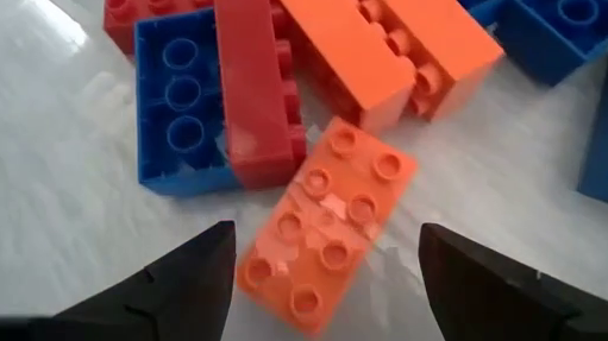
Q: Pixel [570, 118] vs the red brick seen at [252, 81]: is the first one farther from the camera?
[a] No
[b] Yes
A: b
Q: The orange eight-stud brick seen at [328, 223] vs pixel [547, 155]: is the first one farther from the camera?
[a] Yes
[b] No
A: b
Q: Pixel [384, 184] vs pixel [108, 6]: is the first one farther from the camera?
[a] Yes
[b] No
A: b
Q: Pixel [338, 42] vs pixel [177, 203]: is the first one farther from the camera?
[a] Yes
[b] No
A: b
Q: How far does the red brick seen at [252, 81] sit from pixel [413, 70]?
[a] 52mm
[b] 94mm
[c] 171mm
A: a
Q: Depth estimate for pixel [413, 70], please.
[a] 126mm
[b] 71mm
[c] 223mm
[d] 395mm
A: a
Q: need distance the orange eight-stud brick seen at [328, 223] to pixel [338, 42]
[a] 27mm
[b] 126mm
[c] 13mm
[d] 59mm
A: d
